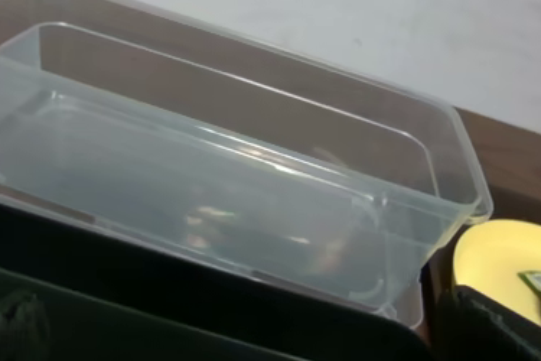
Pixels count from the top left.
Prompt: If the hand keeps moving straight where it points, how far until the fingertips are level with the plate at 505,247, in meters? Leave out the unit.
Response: 0.22

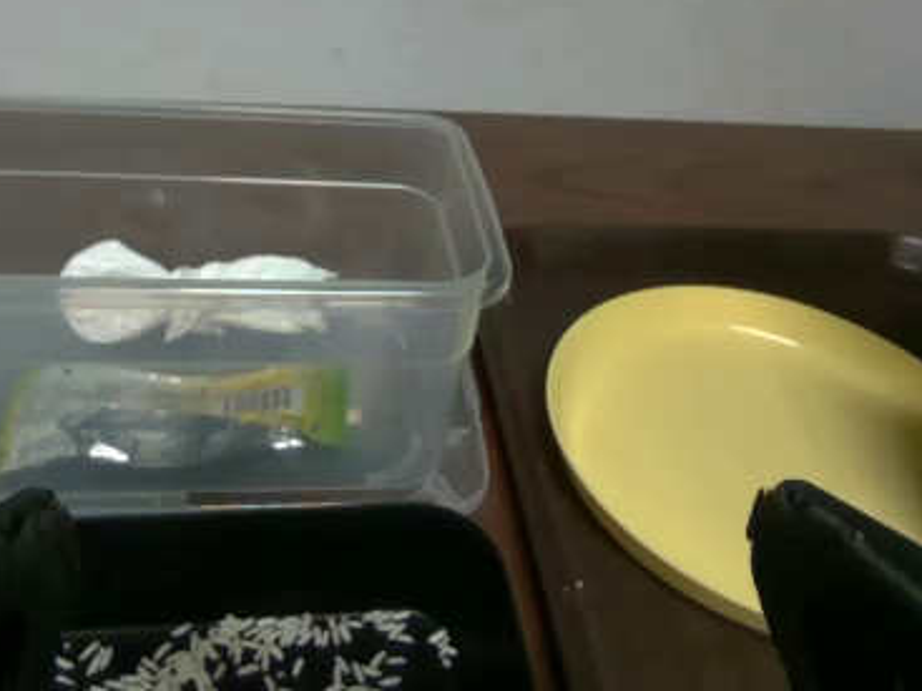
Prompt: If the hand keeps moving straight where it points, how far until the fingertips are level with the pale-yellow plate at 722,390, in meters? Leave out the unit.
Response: 0.22

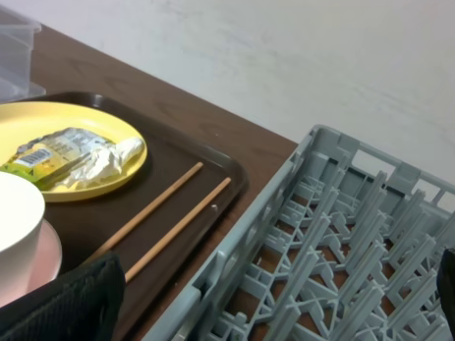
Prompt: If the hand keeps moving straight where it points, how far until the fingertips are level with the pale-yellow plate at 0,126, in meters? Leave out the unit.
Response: 0.27

